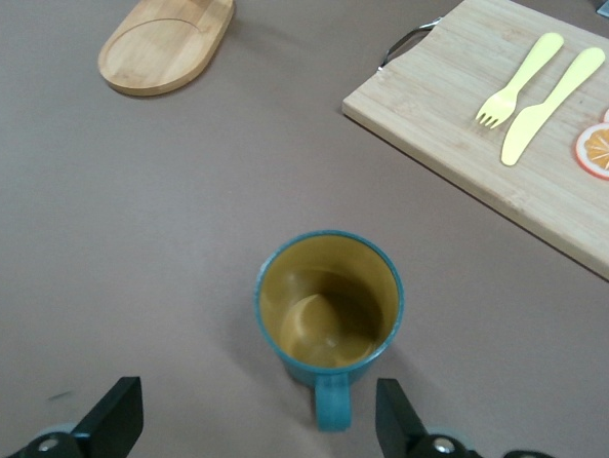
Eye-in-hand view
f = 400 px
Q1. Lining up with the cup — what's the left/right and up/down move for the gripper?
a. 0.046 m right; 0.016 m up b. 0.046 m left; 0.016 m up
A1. a.

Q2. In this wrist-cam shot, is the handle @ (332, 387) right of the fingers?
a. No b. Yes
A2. b.

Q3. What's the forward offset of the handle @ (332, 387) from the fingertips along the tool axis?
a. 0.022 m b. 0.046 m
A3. b.

